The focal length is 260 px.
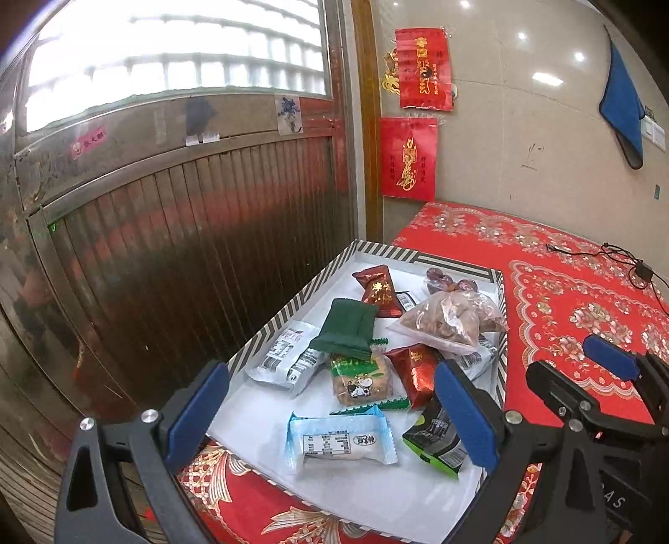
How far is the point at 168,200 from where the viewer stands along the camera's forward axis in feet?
0.903

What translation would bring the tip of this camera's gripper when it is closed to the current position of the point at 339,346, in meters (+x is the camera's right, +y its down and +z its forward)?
(0.008, 0.015, 0.087)

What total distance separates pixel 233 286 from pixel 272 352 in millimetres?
223

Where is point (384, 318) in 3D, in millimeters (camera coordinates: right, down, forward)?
(62, 35, 293)

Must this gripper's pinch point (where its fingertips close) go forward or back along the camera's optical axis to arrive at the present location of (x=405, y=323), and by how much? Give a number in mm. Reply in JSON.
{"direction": "forward", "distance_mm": 78}

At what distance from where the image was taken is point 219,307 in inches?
15.86

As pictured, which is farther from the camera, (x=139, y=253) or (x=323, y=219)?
(x=323, y=219)

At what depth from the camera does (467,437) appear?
70 millimetres

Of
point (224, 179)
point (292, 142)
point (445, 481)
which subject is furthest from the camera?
point (292, 142)

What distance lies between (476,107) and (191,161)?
0.724m

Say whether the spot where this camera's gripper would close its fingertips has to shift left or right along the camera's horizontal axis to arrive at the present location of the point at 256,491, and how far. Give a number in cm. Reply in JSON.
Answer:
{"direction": "left", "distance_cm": 5.4}

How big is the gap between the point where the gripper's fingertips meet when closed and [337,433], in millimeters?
74

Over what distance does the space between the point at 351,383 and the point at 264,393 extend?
84 mm

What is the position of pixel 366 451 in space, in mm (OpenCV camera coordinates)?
(26, 117, 157)

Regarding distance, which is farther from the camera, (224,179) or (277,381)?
(224,179)

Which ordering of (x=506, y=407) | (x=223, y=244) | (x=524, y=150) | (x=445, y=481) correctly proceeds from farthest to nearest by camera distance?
(x=524, y=150) → (x=223, y=244) → (x=506, y=407) → (x=445, y=481)

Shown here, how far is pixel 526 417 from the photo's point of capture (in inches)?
6.44

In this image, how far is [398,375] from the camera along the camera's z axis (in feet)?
0.702

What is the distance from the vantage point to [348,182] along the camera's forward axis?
695 millimetres

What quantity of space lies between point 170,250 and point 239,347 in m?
0.236

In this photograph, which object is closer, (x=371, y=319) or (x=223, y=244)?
(x=371, y=319)

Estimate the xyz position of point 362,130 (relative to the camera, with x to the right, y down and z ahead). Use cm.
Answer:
(9.1, -44.3, 62.0)

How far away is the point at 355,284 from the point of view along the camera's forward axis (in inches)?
13.83

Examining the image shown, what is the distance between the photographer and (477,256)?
1.330ft

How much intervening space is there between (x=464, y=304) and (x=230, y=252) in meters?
0.352

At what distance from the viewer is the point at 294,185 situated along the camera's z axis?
0.499 meters

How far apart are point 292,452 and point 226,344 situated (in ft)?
1.059
